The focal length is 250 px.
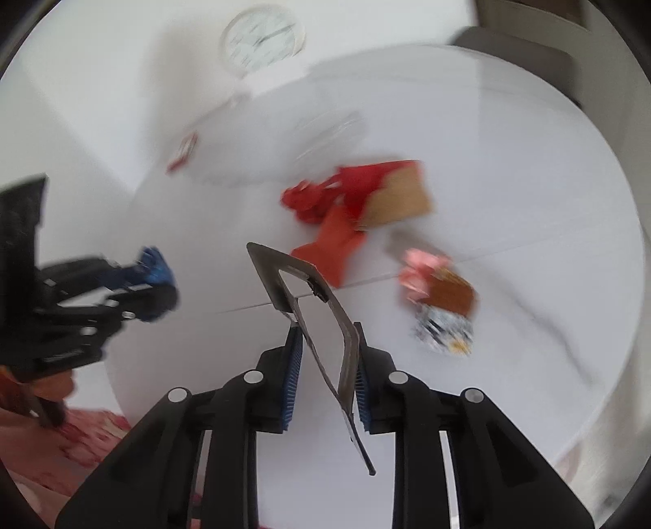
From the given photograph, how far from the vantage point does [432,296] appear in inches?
7.31

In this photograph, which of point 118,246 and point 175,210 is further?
point 118,246

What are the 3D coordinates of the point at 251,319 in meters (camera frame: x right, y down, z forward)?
(-0.080, 0.056, 0.260)

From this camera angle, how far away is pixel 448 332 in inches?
6.91

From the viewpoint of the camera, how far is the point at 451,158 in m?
0.28

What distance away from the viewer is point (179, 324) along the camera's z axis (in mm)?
294

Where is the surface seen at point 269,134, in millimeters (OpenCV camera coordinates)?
(-113, -274, 456)

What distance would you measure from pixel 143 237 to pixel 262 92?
1.792ft

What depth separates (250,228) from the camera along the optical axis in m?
0.33

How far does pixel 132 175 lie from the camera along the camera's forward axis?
85.4 cm

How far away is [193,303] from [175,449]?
0.952 feet

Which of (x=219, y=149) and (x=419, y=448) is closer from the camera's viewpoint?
(x=419, y=448)

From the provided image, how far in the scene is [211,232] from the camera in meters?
0.36

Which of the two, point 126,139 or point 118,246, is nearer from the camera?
point 118,246

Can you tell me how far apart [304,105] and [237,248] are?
1.252ft

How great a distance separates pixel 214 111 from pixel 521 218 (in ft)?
3.10

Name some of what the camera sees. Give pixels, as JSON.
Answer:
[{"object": "flattened grey-and-blue carton", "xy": [309, 301]}]

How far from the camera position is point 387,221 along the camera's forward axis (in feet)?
0.74
